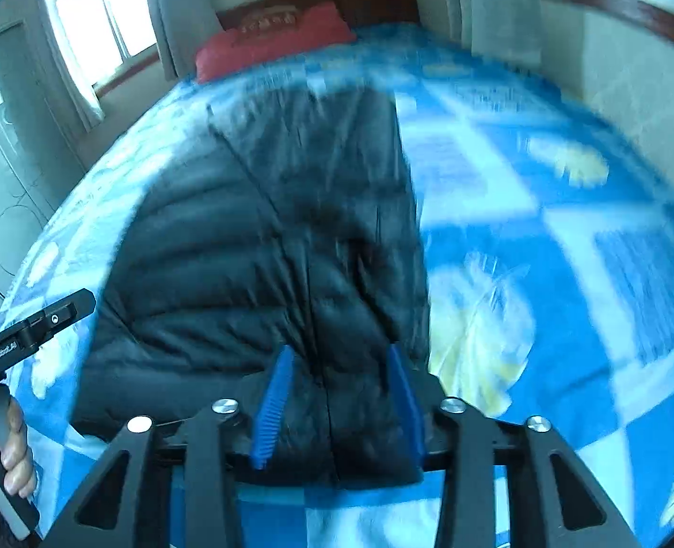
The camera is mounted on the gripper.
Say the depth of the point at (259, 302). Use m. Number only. 0.195
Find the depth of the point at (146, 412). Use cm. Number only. 15.3
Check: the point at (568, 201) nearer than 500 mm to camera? Yes
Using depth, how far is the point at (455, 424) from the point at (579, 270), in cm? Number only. 22.7
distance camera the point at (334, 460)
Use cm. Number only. 13.5
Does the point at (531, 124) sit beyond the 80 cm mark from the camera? No
